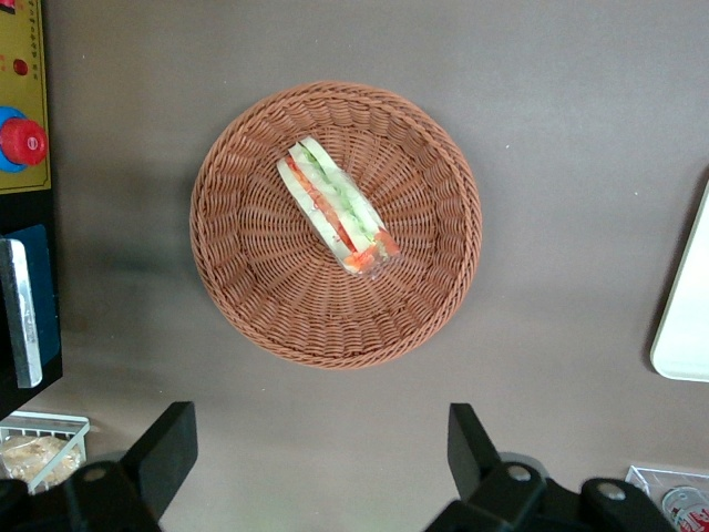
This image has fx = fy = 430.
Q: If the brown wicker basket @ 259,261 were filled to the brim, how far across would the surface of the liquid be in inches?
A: around 10.8 inches
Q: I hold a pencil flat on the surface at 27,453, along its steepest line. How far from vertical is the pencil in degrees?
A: around 56 deg
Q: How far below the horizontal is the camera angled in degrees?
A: around 73 deg
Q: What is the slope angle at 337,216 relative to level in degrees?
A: around 40 deg
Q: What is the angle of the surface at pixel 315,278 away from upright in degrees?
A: around 88 deg
